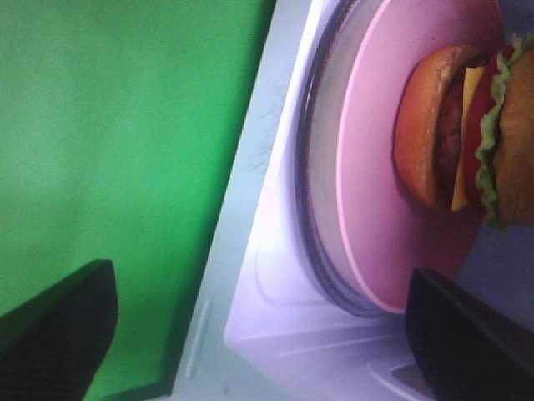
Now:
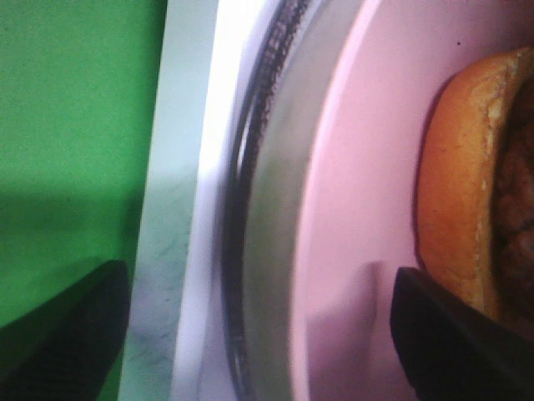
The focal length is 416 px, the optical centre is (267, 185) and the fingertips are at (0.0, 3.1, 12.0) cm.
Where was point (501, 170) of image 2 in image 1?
[443, 103]
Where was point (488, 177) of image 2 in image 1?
[436, 106]
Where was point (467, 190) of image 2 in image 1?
[424, 111]
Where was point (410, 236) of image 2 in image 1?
[390, 142]
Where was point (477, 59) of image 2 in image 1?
[440, 47]
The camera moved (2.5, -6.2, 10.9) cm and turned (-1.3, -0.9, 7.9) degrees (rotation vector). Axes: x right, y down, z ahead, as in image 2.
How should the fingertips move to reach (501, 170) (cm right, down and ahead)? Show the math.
Same point in image 1: (443, 103)
Lens distortion: small
Corrected for the turn = (443, 103) rotated by (1.3, 0.9, -7.9) degrees = (438, 68)
Shift in y = 68 - 170 = -102 px
Pixels from centre = 68 - 185 = -117 px
Depth = (focal length * move down - pixels from centre * move ahead) / shift = (416 * (-6.2) - (-117) * 10.9) / (-102) = (-2579.2 - (-1275.3)) / (-102) = -1303.9 / (-102) = 12.8 cm
Right of the camera = (x - centre x) * depth / focal length = (501 - 267) * 12.8 / 416 = 7.2 cm
Down from the camera = (y - centre y) * depth / focal length = (170 - 185) * 12.8 / 416 = -0.5 cm
Offset = (right, down, depth) - fingertips = (7.2, -0.5, 12.8) - (0.0, 3.1, 12.0) = (7.2, -3.6, 0.8) cm
Would closing now pinch that exact spot? no
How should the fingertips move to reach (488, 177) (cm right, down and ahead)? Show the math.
Same point in image 1: (436, 106)
Lens distortion: small
Corrected for the turn = (436, 106) rotated by (1.3, 0.9, -7.9) degrees = (431, 72)
Shift in y = 72 - 177 = -105 px
Pixels from centre = 72 - 185 = -113 px
Depth = (focal length * move down - pixels from centre * move ahead) / shift = (416 * (-6.2) - (-113) * 10.9) / (-105) = (-2579.2 - (-1231.7)) / (-105) = -1347.5 / (-105) = 12.8 cm
Right of the camera = (x - centre x) * depth / focal length = (488 - 267) * 12.8 / 416 = 6.8 cm
Down from the camera = (y - centre y) * depth / focal length = (177 - 185) * 12.8 / 416 = -0.2 cm
Offset = (right, down, depth) - fingertips = (6.8, -0.2, 12.8) - (0.0, 3.1, 12.0) = (6.8, -3.3, 0.8) cm
Would closing now pinch that exact spot? no
